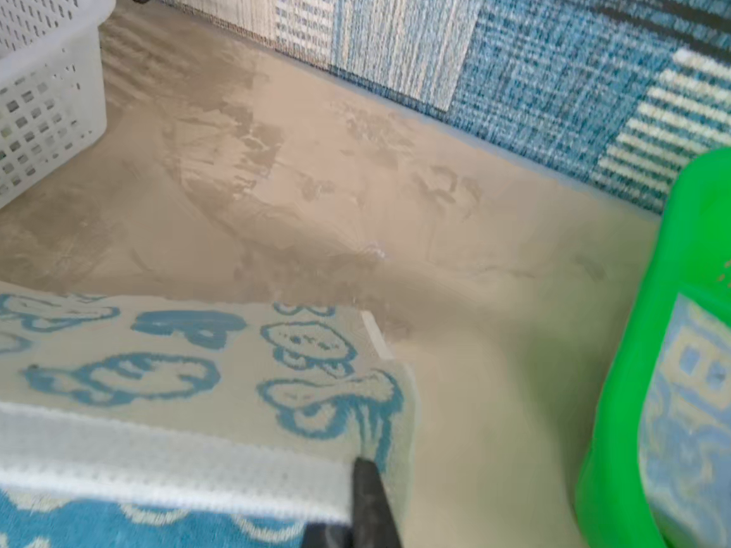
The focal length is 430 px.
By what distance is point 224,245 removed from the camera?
304 millimetres

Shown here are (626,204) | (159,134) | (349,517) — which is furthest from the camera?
(626,204)

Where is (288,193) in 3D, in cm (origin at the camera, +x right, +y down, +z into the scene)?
(-6.1, -6.0, 33.3)

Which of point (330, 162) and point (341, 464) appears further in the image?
point (330, 162)

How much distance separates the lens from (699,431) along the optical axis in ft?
0.819

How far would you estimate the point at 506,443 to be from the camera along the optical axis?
0.853 feet

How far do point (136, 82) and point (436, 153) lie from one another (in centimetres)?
28.0

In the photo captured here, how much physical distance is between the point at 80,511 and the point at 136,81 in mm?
328

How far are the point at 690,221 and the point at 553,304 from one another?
0.330 feet

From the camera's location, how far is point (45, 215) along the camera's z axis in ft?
0.984

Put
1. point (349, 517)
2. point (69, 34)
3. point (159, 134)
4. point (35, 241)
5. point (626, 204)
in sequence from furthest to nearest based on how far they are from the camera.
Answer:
point (626, 204) → point (159, 134) → point (35, 241) → point (69, 34) → point (349, 517)

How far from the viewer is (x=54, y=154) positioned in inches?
11.82

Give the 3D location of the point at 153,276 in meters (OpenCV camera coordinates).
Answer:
(-0.145, 0.001, 0.286)

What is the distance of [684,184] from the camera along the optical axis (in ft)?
0.790

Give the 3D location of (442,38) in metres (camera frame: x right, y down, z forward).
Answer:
(0.067, -0.193, 0.367)

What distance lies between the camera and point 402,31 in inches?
14.85

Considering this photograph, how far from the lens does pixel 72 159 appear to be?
327 millimetres

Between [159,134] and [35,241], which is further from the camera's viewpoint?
[159,134]

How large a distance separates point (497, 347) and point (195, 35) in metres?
0.400

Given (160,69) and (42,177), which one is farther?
(160,69)

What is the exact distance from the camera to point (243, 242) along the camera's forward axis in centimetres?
30.7

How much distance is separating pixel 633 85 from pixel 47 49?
1.310 ft

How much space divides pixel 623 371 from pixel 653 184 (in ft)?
0.870
